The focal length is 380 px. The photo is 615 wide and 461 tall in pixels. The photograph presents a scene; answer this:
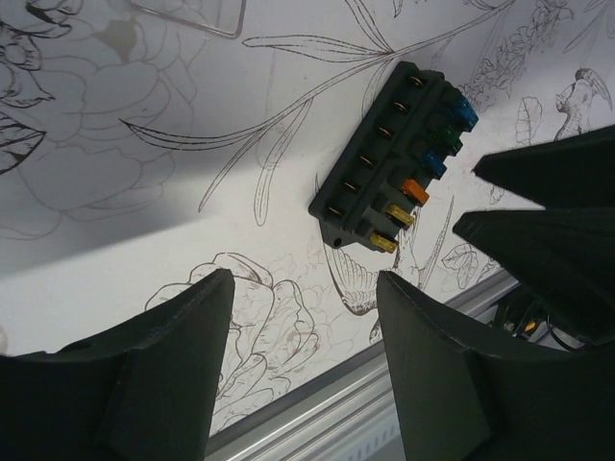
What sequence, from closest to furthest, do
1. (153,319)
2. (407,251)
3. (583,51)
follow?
(153,319) → (407,251) → (583,51)

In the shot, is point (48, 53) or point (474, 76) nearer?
point (48, 53)

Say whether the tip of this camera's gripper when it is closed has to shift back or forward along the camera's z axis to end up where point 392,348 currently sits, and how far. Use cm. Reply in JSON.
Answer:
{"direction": "back", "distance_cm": 2.5}

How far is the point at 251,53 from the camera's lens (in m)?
0.152

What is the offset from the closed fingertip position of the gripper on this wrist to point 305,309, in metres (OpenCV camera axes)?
(0.004, 0.031, 0.087)

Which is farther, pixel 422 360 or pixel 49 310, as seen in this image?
pixel 49 310

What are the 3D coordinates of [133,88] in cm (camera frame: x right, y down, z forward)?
(-6.3, -5.1, 13.4)

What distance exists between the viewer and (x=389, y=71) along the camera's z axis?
7.69 inches

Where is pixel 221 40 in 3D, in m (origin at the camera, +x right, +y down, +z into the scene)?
(-0.033, -0.074, 0.144)

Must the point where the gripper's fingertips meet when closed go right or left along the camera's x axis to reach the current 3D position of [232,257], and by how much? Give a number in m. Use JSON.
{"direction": "left", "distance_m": 0.032}

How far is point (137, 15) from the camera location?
0.413 ft

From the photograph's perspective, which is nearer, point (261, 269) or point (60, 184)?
point (60, 184)

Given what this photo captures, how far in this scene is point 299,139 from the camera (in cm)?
18.2

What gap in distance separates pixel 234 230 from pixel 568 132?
12.85 inches

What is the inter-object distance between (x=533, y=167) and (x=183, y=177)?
6.99 inches

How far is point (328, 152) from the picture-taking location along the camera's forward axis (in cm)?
19.5

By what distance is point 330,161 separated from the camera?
0.198m

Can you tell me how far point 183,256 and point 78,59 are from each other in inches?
3.44

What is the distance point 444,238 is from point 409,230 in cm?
4.8

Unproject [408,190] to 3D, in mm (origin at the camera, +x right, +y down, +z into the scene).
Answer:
(51, -21, 189)

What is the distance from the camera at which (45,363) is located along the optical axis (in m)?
0.045

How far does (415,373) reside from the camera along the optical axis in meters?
0.099

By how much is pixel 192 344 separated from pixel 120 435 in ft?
0.115

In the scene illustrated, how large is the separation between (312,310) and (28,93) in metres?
0.181

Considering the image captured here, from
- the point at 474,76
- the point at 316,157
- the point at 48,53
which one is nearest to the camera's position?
the point at 48,53

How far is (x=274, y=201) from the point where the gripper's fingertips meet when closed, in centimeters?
5.3

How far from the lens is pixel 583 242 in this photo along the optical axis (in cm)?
15.2
